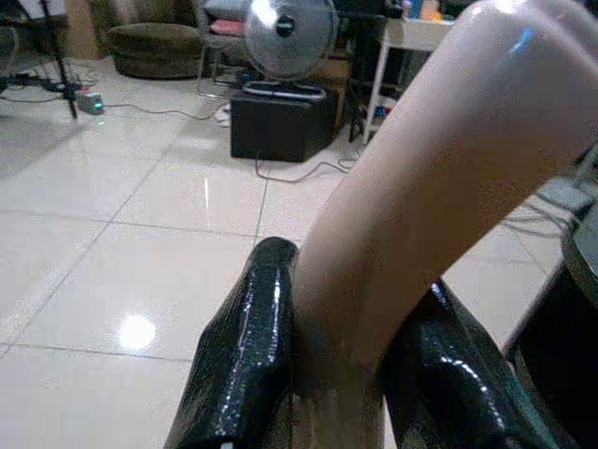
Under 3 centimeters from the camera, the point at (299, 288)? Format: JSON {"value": false}
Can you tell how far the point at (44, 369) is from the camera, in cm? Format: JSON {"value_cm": 82.2}
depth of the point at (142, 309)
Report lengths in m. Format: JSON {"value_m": 0.973}
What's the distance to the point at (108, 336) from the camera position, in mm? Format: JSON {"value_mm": 899}
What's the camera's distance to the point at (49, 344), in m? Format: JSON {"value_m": 0.867}
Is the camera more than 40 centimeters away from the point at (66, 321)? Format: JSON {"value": true}
